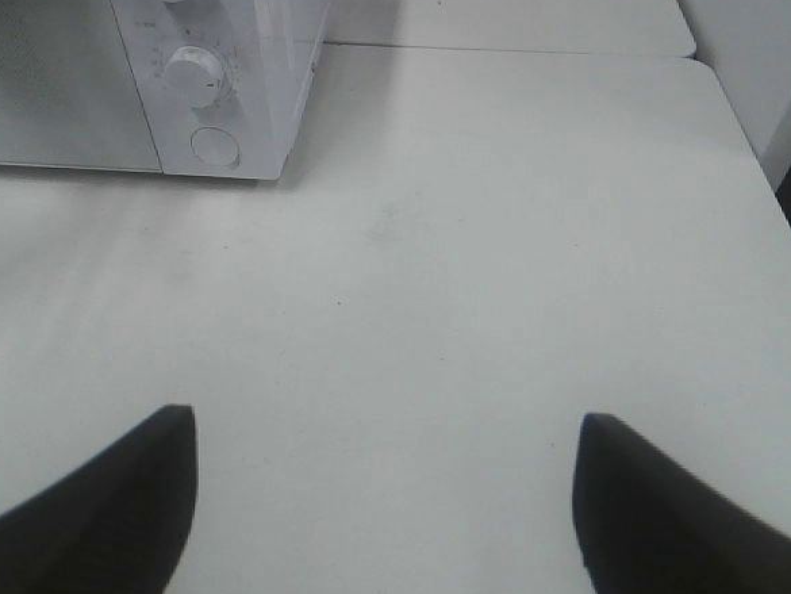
Q1. The microwave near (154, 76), left of the hand or right of it? Format: JSON
A1. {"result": "left"}

Q2. on the wrist cam picture how far up or down is the microwave from where the fingers aim
(in m) Format: JSON Count down as positive.
A2. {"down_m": -0.036}

Q3. Moving forward 0.3 metres along where it's aimed, does the hand stay short of the microwave? Format: JSON
A3. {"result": true}

